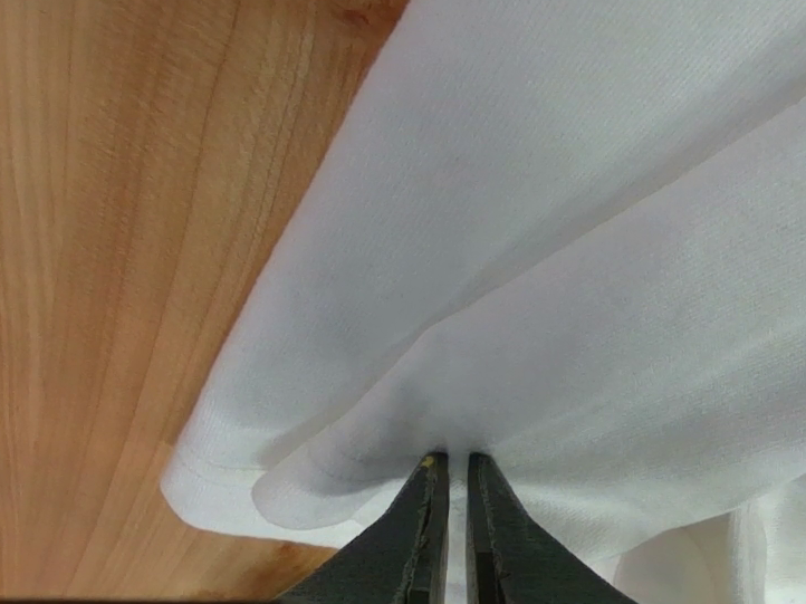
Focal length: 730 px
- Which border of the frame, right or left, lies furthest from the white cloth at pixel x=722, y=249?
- left
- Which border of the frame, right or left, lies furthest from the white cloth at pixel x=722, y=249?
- left
